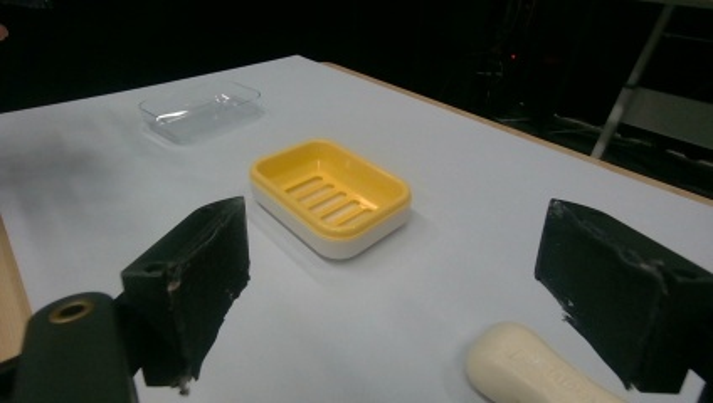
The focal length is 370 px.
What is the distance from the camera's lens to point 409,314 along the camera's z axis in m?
0.248

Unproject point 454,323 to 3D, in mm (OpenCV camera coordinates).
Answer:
(66, 82, 244)

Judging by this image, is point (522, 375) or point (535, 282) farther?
point (535, 282)

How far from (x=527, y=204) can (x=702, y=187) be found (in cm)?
181.4

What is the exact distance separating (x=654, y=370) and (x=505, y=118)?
219.7 cm

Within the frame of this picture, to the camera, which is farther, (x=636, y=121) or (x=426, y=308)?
(x=636, y=121)

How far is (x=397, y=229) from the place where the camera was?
320mm

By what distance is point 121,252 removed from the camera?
285 mm

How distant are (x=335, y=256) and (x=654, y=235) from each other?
11.30 inches

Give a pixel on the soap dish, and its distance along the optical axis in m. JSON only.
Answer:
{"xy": [330, 195], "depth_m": 0.337}

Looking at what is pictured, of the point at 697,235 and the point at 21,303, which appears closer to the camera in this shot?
the point at 21,303

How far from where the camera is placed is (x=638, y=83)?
1.431 metres

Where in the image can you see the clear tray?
(200, 108)

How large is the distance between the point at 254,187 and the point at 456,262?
18.0 cm

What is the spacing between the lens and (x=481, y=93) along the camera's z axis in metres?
2.093

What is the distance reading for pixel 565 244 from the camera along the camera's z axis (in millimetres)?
82

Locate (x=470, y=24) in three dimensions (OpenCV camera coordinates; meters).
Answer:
(0.556, -0.863, 1.772)

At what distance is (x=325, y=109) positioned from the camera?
524 mm

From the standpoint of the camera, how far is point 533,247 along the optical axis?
0.306 m
